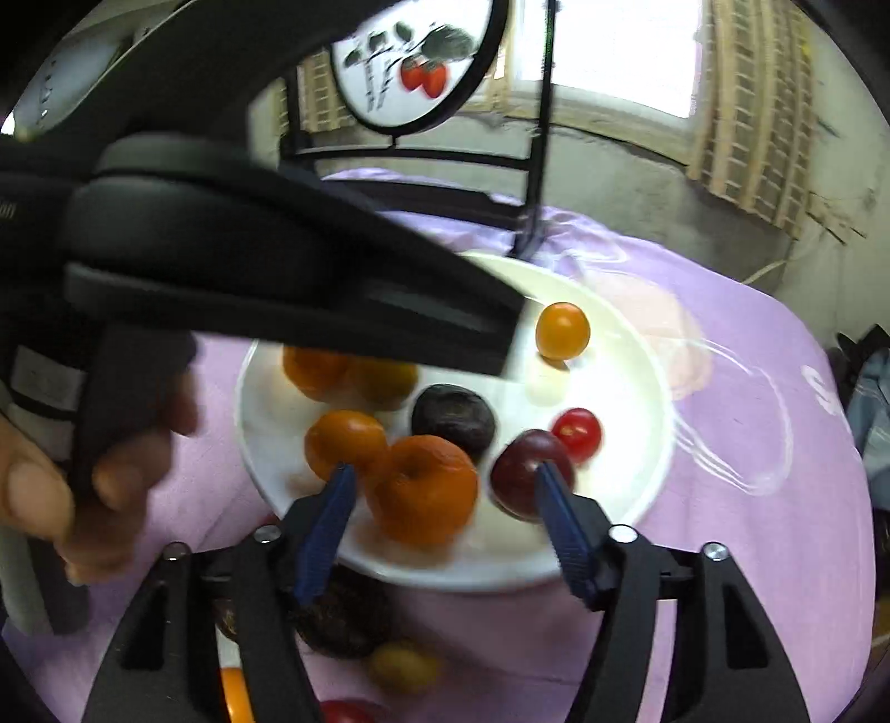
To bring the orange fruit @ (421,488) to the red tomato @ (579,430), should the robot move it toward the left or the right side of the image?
right

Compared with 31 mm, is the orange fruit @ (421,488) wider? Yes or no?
Yes.

